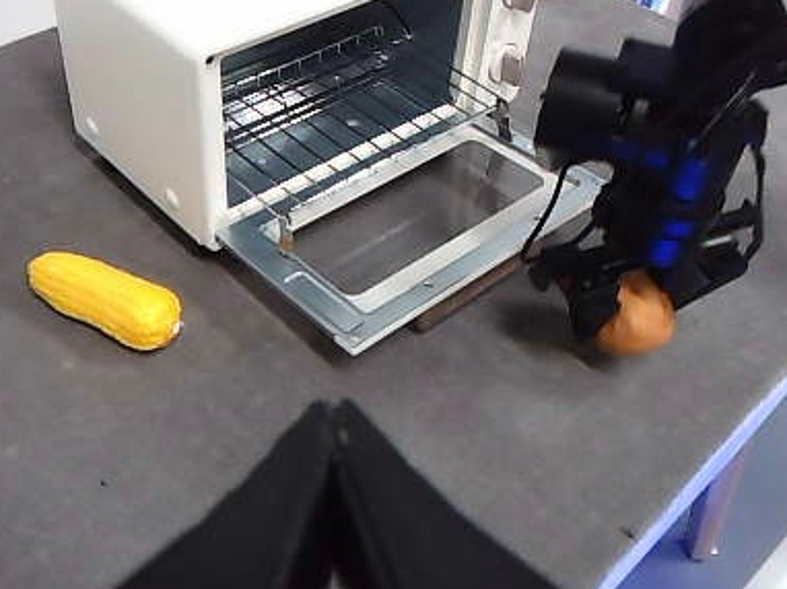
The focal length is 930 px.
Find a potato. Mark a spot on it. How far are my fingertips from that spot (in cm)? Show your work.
Where the fingertips would meet: pixel (338, 467), depth ≈ 12.3 cm
Potato: pixel (637, 322), depth ≈ 62.1 cm
Ahead = object depth − fingertip depth = 62.1 − 12.3 = 49.8 cm
Right of the fingertips ≈ 20.2 cm
Down from the fingertips ≈ 2.3 cm
Distance = √(ahead² + right² + down²) = √(49.8² + 20.2² + 2.3²) = 53.8 cm
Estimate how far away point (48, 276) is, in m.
0.68
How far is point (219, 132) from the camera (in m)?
0.65
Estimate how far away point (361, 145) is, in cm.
79.2
